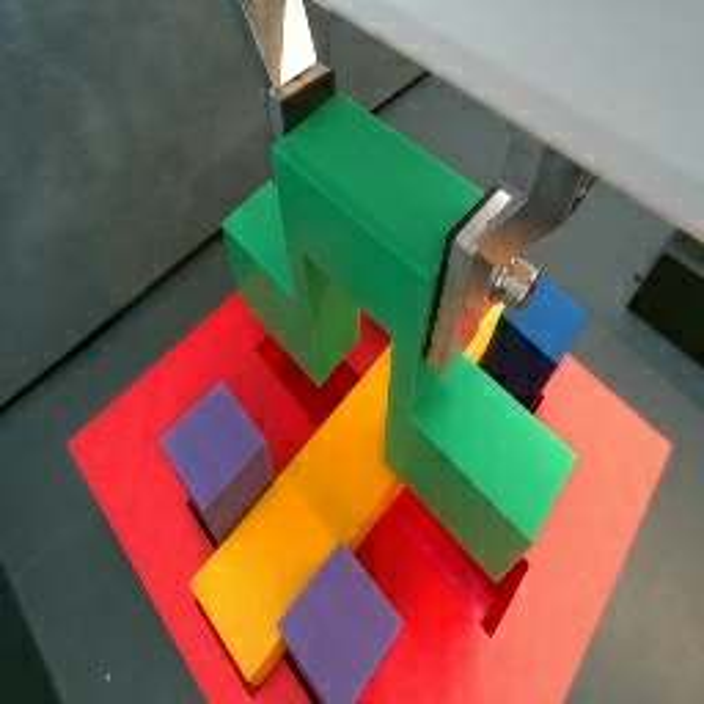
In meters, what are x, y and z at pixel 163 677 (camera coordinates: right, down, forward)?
(-0.095, 0.127, 0.224)

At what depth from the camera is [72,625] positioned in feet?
0.77

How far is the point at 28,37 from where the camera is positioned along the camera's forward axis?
0.28 metres

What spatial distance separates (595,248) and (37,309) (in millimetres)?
437

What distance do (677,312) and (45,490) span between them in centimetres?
44.5

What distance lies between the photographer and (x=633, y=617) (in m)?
0.24

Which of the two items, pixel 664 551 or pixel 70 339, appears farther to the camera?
pixel 70 339

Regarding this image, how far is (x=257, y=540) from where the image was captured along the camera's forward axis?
0.572ft

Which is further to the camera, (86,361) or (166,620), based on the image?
(86,361)

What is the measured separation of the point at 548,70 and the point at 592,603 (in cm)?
19.8

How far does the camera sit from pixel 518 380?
8.17 inches

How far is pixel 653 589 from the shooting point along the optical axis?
25.1 cm

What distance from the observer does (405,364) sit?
0.14 metres

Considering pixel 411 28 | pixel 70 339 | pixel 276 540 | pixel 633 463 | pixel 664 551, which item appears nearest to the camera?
pixel 411 28

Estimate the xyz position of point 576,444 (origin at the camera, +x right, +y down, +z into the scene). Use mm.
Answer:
(125, 36, 230)

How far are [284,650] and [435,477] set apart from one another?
0.09 metres

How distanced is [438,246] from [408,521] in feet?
0.54

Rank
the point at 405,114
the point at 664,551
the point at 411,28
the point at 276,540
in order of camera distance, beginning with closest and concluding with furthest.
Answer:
1. the point at 411,28
2. the point at 276,540
3. the point at 664,551
4. the point at 405,114

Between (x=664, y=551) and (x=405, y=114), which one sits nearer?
(x=664, y=551)

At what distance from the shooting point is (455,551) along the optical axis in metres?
0.24

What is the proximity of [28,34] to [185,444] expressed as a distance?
26.1 centimetres

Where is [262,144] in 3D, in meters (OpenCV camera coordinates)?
(-0.071, -0.138, 0.374)

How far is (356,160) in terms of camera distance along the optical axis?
13.3 cm
